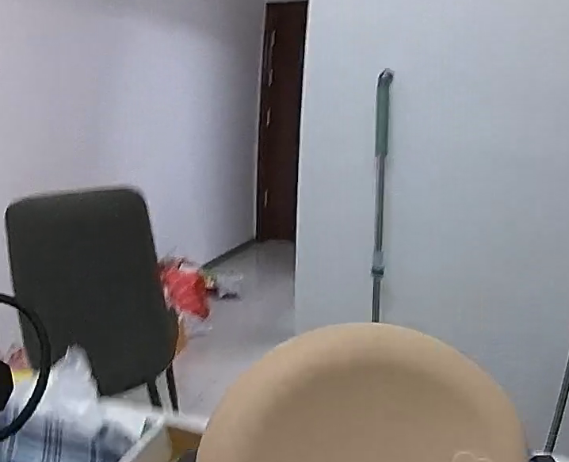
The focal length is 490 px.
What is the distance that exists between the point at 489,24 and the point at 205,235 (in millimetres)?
2672

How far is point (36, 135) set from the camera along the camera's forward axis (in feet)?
6.323

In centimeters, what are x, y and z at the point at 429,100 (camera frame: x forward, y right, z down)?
(124.0, 37.1, -36.3)

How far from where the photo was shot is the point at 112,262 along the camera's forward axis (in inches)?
42.10

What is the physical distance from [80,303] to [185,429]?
0.774 metres

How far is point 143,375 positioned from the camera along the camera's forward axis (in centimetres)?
119.8

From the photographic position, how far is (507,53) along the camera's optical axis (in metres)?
1.143

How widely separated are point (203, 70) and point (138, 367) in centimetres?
250.1

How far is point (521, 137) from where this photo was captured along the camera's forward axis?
116.6 cm

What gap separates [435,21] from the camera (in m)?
1.196

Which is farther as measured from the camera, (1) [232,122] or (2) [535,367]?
(1) [232,122]

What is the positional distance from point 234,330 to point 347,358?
8.244 feet

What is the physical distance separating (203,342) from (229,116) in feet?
6.339

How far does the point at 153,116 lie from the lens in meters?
2.763

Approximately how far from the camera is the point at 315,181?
4.538 feet

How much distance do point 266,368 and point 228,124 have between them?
3.721 m

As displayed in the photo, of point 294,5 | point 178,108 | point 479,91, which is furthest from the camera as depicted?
point 294,5

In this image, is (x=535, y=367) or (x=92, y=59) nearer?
(x=535, y=367)

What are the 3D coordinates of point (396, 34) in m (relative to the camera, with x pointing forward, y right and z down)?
(1.238, 0.281, -0.550)

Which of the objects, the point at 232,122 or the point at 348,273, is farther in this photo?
the point at 232,122

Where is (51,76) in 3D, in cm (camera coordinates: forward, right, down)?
(195.5, -106.1, -73.6)

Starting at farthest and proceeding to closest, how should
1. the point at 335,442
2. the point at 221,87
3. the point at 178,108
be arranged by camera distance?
the point at 221,87, the point at 178,108, the point at 335,442

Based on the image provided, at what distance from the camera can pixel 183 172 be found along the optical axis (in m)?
3.149
